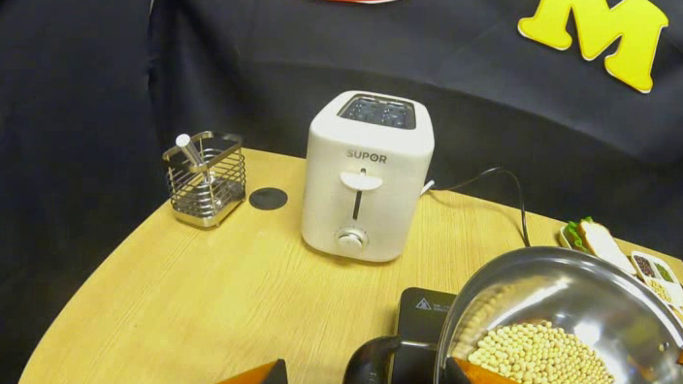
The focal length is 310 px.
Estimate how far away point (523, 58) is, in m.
0.428
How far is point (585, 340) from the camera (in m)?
0.227
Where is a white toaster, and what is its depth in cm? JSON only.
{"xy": [371, 131], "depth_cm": 25.9}
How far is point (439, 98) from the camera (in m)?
0.488
